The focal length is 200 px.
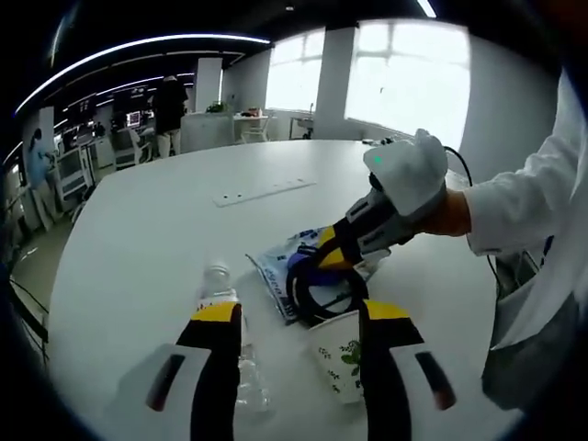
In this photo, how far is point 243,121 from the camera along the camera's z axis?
320.0cm

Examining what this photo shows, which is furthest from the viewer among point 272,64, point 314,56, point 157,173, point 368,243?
point 272,64

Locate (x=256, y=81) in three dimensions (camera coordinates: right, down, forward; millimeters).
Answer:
(-1139, -3582, 4027)

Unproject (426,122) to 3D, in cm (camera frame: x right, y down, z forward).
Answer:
(154.0, -117.7, 178.2)

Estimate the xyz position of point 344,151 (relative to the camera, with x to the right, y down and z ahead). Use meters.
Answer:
(0.252, -0.394, 1.058)

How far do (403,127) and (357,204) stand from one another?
2.489 meters

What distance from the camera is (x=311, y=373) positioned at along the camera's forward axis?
5.94 inches

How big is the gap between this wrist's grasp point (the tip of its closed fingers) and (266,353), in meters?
0.105

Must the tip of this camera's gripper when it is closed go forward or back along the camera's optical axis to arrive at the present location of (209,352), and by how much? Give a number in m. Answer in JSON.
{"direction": "back", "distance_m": 0.063}

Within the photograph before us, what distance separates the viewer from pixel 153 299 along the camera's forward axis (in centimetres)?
18.9

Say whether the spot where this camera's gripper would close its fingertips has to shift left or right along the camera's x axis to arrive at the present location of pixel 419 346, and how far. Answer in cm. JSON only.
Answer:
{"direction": "right", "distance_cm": 5.3}

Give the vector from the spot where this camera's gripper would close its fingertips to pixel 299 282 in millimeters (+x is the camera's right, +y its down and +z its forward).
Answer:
(2, 28, 106)

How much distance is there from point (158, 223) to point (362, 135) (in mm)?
2778

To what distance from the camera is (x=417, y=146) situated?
0.136 m

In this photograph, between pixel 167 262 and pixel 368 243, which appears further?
pixel 167 262

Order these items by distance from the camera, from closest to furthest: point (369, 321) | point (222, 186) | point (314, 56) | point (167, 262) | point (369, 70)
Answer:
point (369, 321) < point (167, 262) < point (222, 186) < point (369, 70) < point (314, 56)

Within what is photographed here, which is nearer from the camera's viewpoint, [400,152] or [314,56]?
[400,152]

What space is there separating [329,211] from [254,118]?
3.288m

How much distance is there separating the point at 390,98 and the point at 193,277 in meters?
2.807

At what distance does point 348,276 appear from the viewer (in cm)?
25.4

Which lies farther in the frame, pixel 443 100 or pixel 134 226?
pixel 443 100

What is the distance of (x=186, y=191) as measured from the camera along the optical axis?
0.451 meters

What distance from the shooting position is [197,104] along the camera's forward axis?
423.7cm

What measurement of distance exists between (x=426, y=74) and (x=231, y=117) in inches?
91.66

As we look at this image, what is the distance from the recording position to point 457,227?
0.557ft

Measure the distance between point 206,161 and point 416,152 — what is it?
2.428 feet

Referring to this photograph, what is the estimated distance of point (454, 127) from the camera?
59.93 inches
